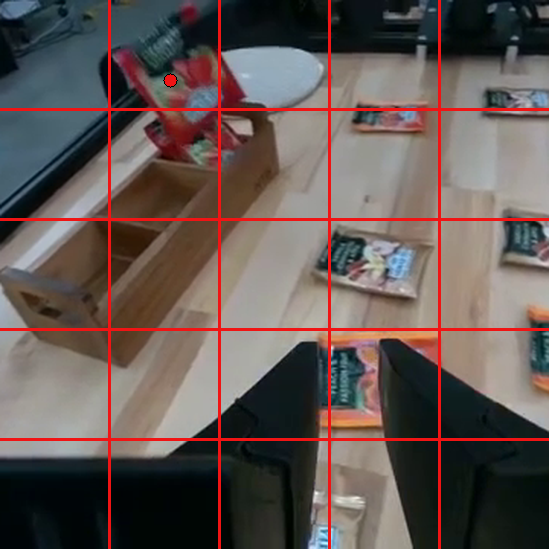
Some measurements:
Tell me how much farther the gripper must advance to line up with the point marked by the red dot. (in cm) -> Around 28.6 cm.
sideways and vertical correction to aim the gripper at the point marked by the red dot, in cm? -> 11.0 cm left / 6.9 cm up.
